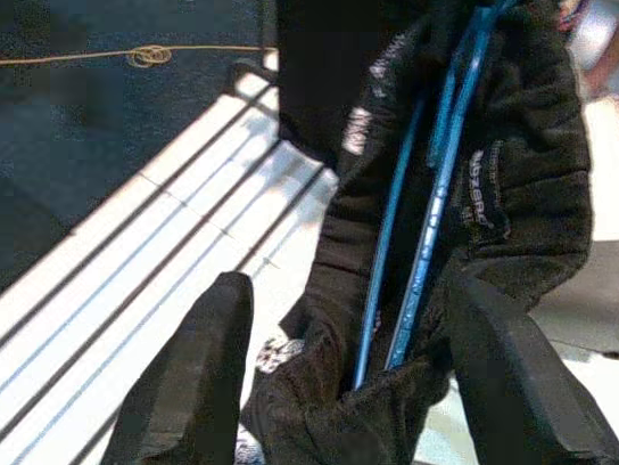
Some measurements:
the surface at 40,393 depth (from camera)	77.6 centimeters
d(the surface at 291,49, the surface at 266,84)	33.5 centimeters
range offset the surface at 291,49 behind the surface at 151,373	72.2 centimeters
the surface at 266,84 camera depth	112.0 centimeters
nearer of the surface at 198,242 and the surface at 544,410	the surface at 544,410
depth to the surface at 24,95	102.3 centimeters
